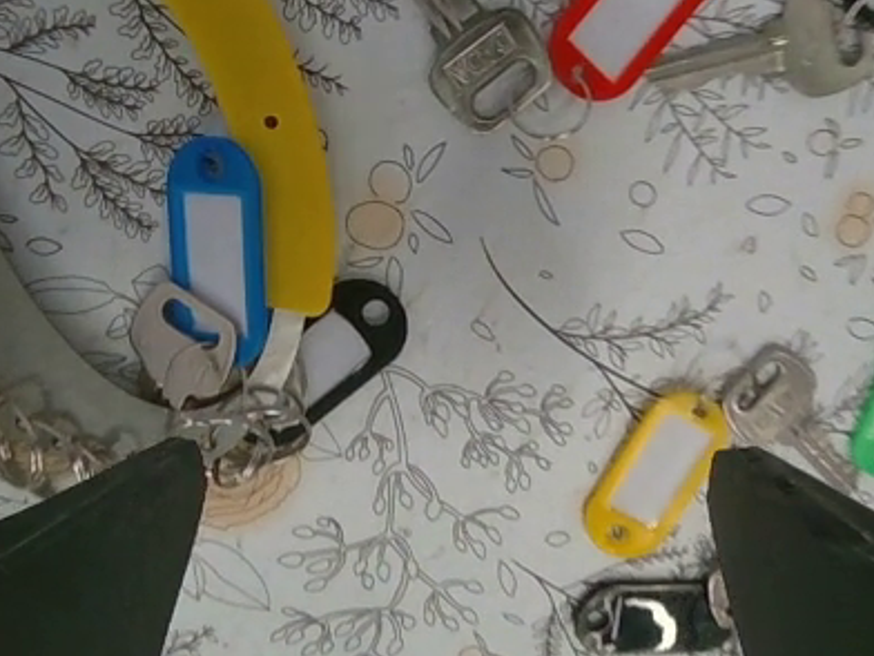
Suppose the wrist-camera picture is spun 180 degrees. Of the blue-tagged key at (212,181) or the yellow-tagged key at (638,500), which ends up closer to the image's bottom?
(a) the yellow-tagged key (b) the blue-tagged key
b
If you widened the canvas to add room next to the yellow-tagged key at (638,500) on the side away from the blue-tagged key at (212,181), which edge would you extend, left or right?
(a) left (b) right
b
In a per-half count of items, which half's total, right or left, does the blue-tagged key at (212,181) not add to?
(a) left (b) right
b
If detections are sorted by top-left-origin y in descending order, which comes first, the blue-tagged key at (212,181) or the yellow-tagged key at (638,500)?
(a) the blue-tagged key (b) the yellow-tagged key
b
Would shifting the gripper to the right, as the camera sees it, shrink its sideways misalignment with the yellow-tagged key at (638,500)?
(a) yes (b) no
a
